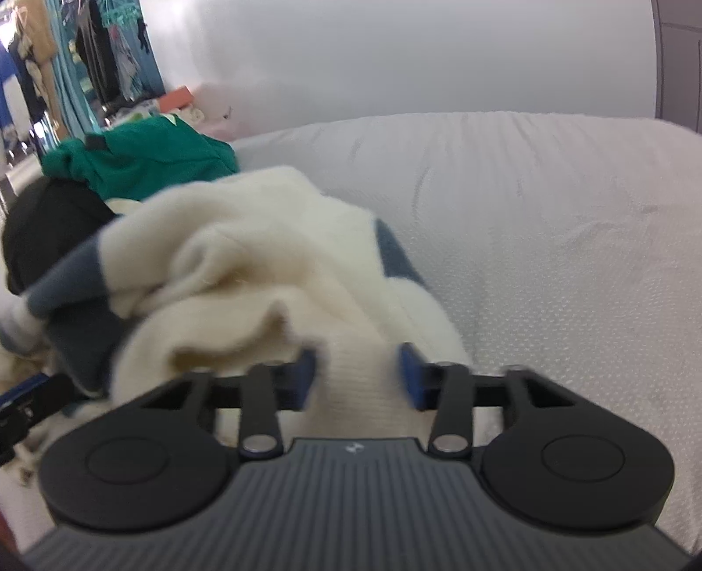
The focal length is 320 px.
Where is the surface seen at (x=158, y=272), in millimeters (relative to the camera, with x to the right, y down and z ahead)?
(-118, 0, 167)

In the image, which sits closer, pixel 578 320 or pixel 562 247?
pixel 578 320

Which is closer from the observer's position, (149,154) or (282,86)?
(149,154)

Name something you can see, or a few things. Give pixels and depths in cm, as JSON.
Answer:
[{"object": "bed", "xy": [571, 220], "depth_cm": 27.8}]

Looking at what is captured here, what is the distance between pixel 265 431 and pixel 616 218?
0.367 meters

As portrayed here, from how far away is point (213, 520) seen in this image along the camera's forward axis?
35mm

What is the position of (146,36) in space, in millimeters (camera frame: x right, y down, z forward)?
(-1160, -1296, 1141)

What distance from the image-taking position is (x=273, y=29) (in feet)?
4.100

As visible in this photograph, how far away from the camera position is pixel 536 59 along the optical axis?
101.6 centimetres

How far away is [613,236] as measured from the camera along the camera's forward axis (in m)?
0.245

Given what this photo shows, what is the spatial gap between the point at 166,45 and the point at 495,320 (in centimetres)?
226.4

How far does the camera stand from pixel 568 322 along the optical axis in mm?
200

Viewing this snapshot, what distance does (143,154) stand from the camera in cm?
44.1

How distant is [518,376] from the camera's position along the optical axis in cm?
8.3

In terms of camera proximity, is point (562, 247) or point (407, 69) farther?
point (407, 69)

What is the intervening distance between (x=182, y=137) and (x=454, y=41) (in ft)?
3.949

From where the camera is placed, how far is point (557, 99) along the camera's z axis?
108.9 cm

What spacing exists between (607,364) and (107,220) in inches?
25.14
